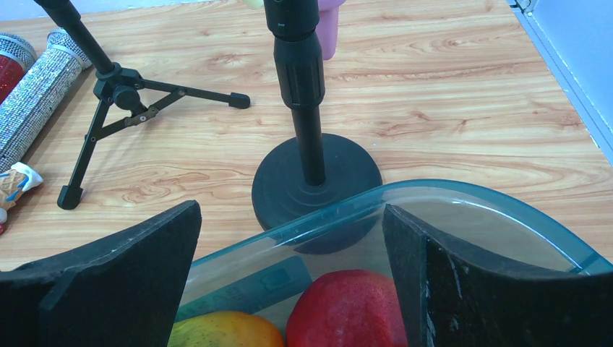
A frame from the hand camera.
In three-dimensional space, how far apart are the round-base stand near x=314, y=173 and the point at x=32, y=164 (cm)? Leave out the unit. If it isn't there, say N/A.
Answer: 30.4
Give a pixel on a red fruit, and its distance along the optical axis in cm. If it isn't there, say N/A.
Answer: x=350, y=311, 14.6 cm
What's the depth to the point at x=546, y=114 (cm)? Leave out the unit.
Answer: 28.6
